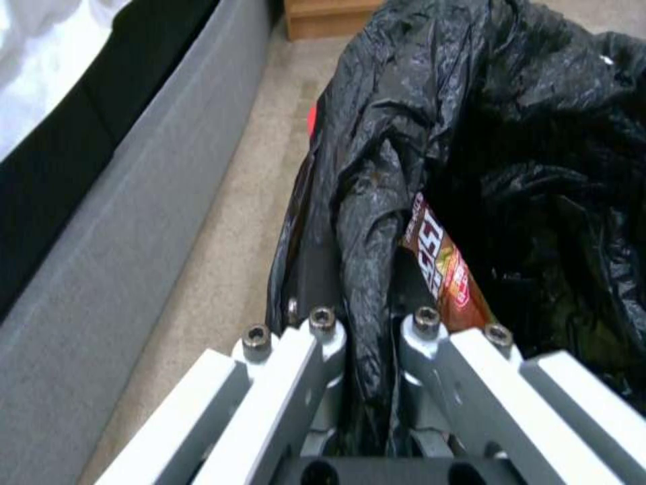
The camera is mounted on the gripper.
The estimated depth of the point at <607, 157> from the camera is 16.4cm.
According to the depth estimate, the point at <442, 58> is 13.4cm from the camera.
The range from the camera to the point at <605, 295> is 17.9cm.
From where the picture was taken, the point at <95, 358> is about 42.4cm away.
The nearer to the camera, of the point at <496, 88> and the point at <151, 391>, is the point at <496, 88>.
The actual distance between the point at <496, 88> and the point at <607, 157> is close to 6.8cm.
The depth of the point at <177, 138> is 56.0cm.
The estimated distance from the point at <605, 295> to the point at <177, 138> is 57.6cm.
